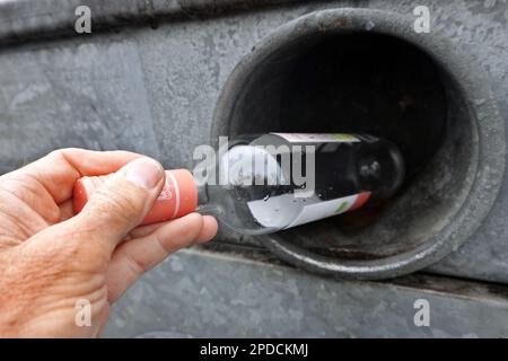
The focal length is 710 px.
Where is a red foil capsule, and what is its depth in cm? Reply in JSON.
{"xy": [164, 203], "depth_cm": 37.8}
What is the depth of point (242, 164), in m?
0.439
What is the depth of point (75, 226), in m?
0.348
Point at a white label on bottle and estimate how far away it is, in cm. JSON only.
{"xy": [306, 212], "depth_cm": 42.5}
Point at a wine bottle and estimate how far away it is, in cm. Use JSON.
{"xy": [278, 181], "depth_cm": 44.8}
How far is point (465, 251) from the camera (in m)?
0.433
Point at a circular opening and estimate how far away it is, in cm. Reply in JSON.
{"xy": [364, 103], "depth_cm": 52.7}
